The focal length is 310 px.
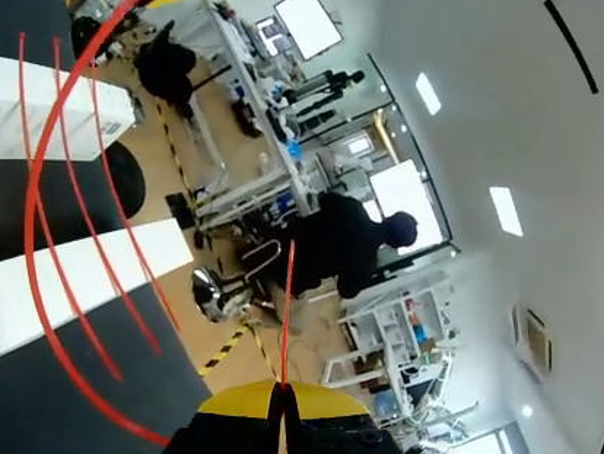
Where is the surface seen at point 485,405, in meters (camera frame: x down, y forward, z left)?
(3.090, 4.121, -3.369)

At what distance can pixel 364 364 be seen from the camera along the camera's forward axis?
4174 millimetres

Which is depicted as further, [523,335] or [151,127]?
[523,335]

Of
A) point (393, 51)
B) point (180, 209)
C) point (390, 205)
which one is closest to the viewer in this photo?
point (180, 209)

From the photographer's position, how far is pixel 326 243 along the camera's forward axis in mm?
1564

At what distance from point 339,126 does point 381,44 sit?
5.882ft

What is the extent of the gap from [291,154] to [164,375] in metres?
1.618

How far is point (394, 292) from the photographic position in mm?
4588

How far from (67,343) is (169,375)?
169 mm

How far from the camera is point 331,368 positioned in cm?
324.9

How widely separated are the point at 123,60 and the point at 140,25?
2.519 feet

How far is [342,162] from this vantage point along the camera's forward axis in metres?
3.391

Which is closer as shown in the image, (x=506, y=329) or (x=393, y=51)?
(x=506, y=329)

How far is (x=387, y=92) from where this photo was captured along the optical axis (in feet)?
16.852

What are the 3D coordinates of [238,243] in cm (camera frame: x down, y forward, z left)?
(12.8, 247.1, 51.6)

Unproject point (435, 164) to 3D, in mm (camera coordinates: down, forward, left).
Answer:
(-1185, 5251, -2471)

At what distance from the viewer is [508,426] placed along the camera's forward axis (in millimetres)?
3646

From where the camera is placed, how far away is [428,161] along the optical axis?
219.03 inches

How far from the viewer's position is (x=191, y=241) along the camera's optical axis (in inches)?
73.03

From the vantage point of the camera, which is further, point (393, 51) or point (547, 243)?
point (393, 51)

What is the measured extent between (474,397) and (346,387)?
2774 millimetres

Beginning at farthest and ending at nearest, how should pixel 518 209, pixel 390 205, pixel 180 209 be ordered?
pixel 518 209
pixel 390 205
pixel 180 209

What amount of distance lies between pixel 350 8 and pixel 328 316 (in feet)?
14.231
